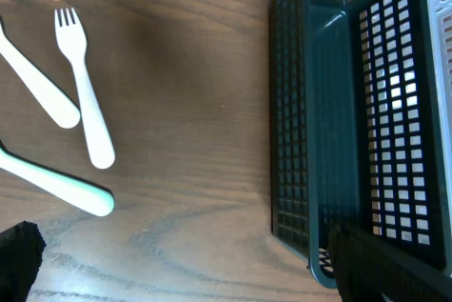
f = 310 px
How far off is the black basket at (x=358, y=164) from the hand's fingertips? Use a full sentence.

The Euclidean distance from the gripper fingertips to the black basket is 302 mm.

